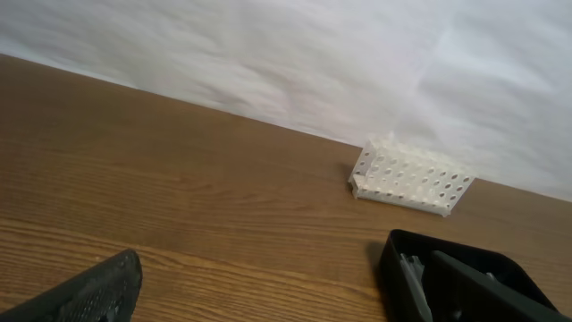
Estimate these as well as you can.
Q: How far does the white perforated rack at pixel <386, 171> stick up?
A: 0.092m
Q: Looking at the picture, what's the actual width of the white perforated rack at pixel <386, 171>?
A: 0.100m
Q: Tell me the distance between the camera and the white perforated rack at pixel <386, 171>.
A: 0.464m
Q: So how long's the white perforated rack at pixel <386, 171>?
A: 0.193m
